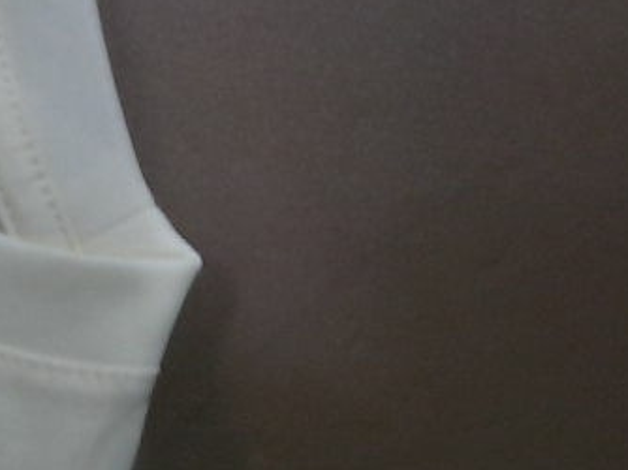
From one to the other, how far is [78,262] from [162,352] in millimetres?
24

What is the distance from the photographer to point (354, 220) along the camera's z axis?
0.612 ft

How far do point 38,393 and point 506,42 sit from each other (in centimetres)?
12.7

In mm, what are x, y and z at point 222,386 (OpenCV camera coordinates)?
(-19, 31, 175)

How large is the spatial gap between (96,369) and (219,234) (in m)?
0.04

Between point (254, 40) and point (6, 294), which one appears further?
point (254, 40)

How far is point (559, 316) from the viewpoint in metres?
0.20

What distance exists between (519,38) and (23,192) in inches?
4.54

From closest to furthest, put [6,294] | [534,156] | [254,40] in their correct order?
[6,294], [254,40], [534,156]

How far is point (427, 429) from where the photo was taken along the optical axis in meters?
0.19

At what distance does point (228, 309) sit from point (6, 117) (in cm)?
5.6

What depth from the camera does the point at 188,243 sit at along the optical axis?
0.17 m

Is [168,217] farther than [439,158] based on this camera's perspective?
No

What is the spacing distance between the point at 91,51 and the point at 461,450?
11.5 centimetres

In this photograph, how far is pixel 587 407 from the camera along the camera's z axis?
203mm

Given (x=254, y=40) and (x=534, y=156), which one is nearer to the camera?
(x=254, y=40)

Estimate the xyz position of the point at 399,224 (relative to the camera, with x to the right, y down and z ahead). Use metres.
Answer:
(0.019, -0.002, 0.190)

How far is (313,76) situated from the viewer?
0.606 ft

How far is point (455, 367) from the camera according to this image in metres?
0.19

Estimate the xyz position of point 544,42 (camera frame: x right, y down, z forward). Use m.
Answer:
(0.053, -0.044, 0.205)

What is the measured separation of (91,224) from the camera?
166 mm

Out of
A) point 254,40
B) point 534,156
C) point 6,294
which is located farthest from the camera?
point 534,156

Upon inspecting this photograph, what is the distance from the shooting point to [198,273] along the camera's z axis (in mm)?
175
